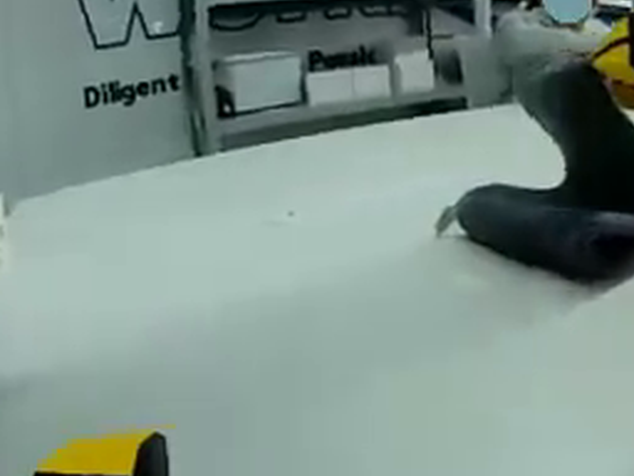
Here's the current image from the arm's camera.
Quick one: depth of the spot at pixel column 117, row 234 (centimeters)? 67.0
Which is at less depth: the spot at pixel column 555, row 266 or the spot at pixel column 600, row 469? spot at pixel column 600, row 469
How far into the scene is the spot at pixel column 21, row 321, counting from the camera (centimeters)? 44.8
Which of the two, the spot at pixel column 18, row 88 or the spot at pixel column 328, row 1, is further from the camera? spot at pixel column 328, row 1
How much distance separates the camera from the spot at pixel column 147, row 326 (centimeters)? 40.9
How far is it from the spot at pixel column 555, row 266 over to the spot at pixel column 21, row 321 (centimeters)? 48.7
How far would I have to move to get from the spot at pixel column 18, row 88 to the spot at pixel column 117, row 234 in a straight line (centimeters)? 216.6
